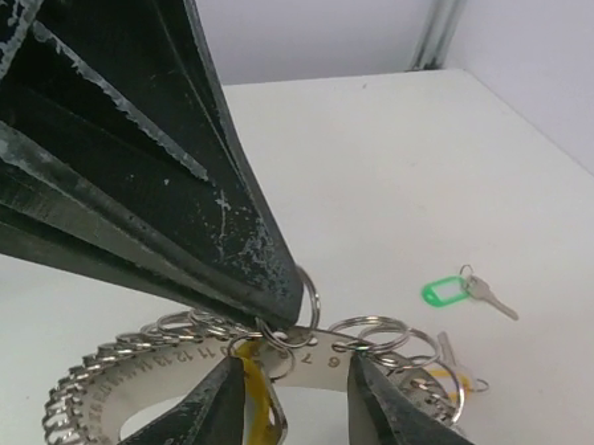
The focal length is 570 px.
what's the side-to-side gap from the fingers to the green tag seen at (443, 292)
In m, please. Right by 0.12 m
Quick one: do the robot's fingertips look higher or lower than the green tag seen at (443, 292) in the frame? Lower
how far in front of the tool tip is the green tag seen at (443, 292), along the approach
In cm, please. 22 cm
